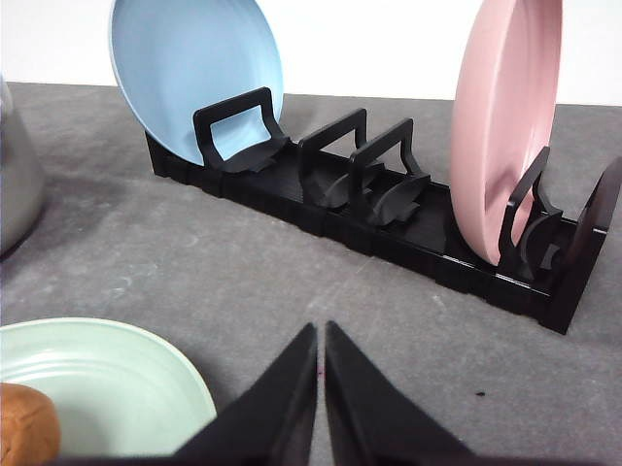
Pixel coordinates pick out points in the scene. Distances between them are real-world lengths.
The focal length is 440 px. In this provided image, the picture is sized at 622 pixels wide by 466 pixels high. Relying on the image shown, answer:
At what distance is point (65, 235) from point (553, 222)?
0.40 metres

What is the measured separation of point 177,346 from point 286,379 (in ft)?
0.66

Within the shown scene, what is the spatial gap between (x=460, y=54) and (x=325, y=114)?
21.8 centimetres

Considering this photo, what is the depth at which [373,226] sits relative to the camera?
13.50 inches

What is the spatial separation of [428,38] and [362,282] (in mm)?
466

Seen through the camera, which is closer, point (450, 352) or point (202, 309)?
point (450, 352)

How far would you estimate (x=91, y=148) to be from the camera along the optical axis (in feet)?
1.70

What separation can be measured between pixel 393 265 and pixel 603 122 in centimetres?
45.5

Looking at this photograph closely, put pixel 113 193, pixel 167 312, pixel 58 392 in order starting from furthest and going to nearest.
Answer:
pixel 113 193
pixel 167 312
pixel 58 392

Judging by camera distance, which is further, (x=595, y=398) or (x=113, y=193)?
(x=113, y=193)

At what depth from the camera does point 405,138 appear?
392mm

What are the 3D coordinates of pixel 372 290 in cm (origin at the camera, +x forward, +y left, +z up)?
(31.4, -3.8, -4.2)

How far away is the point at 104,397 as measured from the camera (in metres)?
0.23

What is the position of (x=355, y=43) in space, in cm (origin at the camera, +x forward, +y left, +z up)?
(65.6, -5.3, 28.0)

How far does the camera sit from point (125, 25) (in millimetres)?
376

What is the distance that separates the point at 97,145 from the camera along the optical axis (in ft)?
1.72

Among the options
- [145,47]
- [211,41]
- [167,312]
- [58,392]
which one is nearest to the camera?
[58,392]

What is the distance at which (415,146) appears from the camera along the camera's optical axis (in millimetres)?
531

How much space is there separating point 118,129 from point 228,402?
0.45 metres

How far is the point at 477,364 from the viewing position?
0.26 meters

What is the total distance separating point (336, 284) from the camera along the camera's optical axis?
0.32m

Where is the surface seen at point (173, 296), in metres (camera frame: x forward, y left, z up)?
(0.307, 0.101, -0.045)

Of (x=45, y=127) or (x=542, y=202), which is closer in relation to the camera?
(x=542, y=202)
